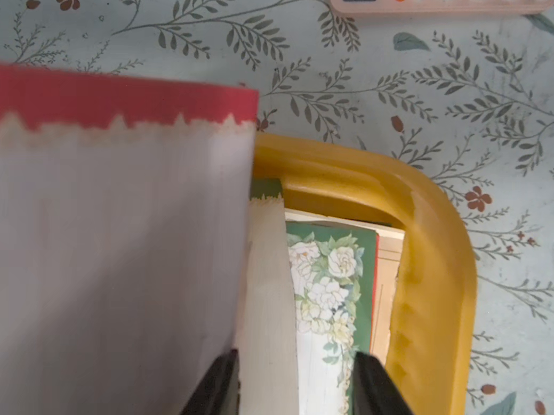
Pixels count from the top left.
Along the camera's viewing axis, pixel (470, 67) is 21.0 centimeters out.
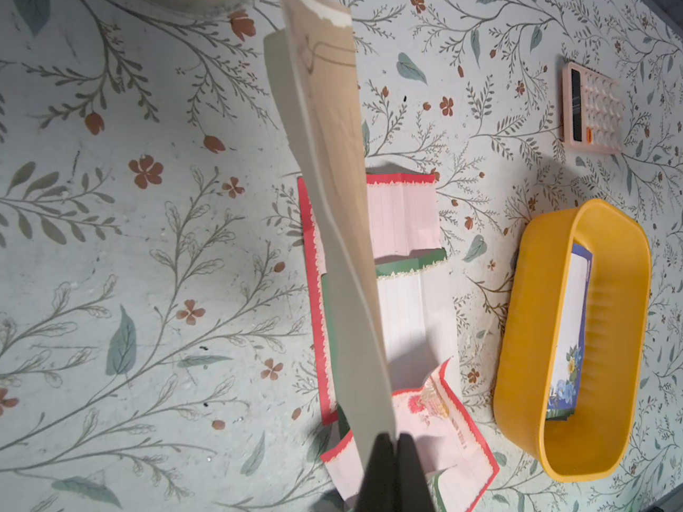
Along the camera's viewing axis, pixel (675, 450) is 52.0 centimeters out.
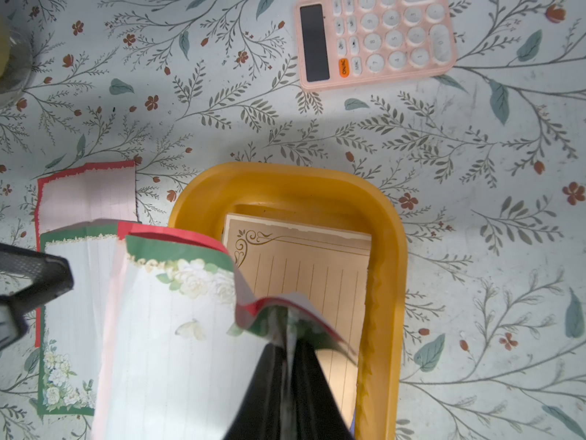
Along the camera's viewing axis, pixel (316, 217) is 22.1 centimeters out.
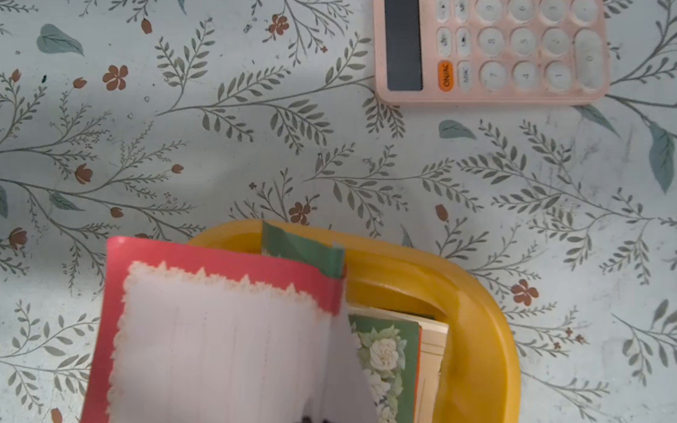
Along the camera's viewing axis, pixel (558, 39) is 25.2 centimeters out.
